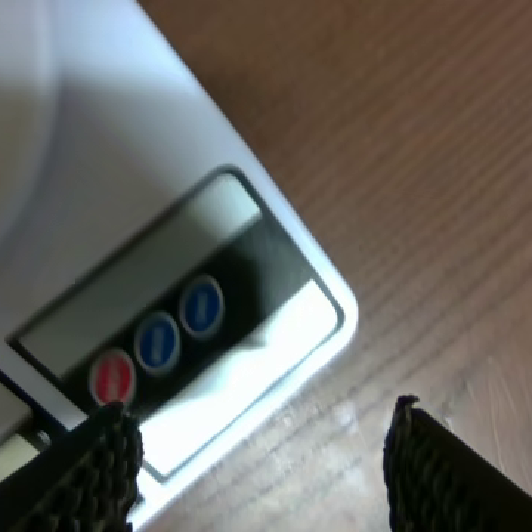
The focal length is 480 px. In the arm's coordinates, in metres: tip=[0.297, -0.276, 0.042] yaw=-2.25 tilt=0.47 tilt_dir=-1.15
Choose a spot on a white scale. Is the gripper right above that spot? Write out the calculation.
White scale: pixel (124, 278)
Where the gripper would land: (236, 387)
Gap right in the picture ≈ -0.029 m
Gap up in the picture ≈ 0.029 m
Picture right, in the arm's axes = (cos(yaw), sin(yaw)) = (cos(-2.25), sin(-2.25)) = (-0.628, -0.778)
Picture up, in the arm's axes = (-sin(yaw), cos(yaw)) = (0.778, -0.628)
Move = gap right × picture right + gap up × picture up = -0.029 × (-0.628, -0.778) + 0.029 × (0.778, -0.628) = (0.041, 0.004) m
New position = tip + move = (0.297, -0.276) + (0.041, 0.004) = (0.338, -0.272) m
Distance to move = √(0.041² + 0.004²) = 0.041 m
Lined up (within 0.02 m)? 0.041 ≥ 0.02, so no
